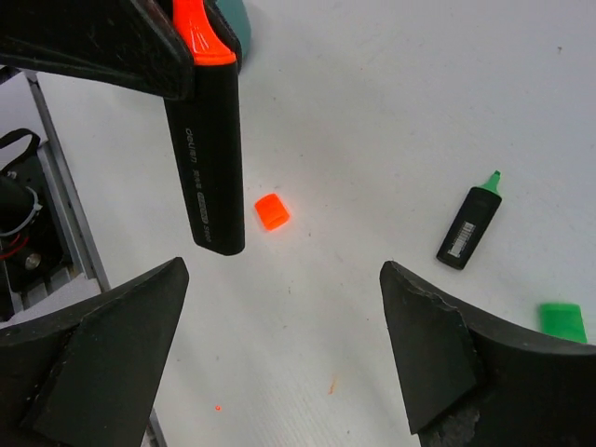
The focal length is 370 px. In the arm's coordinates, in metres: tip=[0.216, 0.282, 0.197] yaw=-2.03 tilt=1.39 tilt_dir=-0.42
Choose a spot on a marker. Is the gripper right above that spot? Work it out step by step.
Marker: pixel (479, 209)
Going straight down, the gripper lands at: (338, 348)
Offset right in the image ≈ 0.129 m
Offset up in the image ≈ 0.107 m
Image right, in the arm's axes = (cos(yaw), sin(yaw)) = (cos(-2.03), sin(-2.03)) = (-0.443, -0.896)
Image up, in the arm's axes = (-sin(yaw), cos(yaw)) = (0.896, -0.443)
Move = offset right × image right + offset up × image up = 0.129 × (-0.443, -0.896) + 0.107 × (0.896, -0.443) = (0.039, -0.163) m
Goal = tip + move = (0.216, 0.282) + (0.039, -0.163) = (0.255, 0.119) m
Length of the move = √(0.039² + (-0.163)²) = 0.168 m
Lined up (within 0.02 m)? 0.168 ≥ 0.02, so no
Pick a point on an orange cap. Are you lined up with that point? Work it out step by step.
Orange cap: pixel (272, 211)
Going straight down, the gripper lands at: (338, 348)
Offset right in the image ≈ -0.058 m
Offset up in the image ≈ 0.130 m
Image right, in the arm's axes = (cos(yaw), sin(yaw)) = (cos(-2.03), sin(-2.03)) = (-0.443, -0.896)
Image up, in the arm's axes = (-sin(yaw), cos(yaw)) = (0.896, -0.443)
Move = offset right × image right + offset up × image up = -0.058 × (-0.443, -0.896) + 0.130 × (0.896, -0.443) = (0.142, -0.006) m
Goal = tip + move = (0.216, 0.282) + (0.142, -0.006) = (0.358, 0.276) m
Length of the move = √(0.142² + (-0.006)²) = 0.142 m
Lined up (within 0.02 m)? 0.142 ≥ 0.02, so no
